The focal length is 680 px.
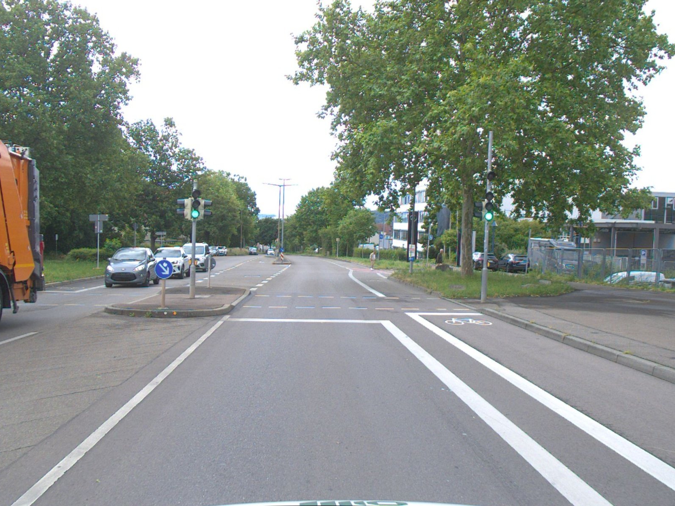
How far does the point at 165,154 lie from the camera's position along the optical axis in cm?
7855

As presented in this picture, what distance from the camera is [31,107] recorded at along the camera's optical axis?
36.5 m

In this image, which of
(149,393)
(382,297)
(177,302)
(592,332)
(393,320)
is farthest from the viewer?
(382,297)

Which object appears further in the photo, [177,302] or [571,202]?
[571,202]

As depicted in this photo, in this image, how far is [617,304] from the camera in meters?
19.4

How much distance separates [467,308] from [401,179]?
52.2 ft

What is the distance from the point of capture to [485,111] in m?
22.6

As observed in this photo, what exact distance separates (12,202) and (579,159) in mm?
18495

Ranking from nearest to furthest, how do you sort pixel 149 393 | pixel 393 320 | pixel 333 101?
pixel 149 393 → pixel 393 320 → pixel 333 101

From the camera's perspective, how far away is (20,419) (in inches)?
240

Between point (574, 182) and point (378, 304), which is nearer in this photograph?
point (378, 304)

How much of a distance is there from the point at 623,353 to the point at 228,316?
8354 millimetres

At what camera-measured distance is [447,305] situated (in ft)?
61.7

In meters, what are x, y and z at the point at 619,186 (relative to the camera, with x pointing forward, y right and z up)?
(24.12, 9.86, 2.23)

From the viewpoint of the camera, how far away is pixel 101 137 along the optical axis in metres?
42.2

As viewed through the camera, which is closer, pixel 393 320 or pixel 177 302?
pixel 393 320

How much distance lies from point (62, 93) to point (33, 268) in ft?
102

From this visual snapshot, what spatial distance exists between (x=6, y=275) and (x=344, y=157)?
17.1 m

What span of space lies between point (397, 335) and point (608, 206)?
15.4m

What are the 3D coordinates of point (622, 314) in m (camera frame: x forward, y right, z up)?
(15.94, 6.57, -1.35)

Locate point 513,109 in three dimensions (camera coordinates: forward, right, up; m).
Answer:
(24.14, 6.19, 4.83)

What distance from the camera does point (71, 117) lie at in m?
39.7

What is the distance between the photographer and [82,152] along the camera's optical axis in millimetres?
43276
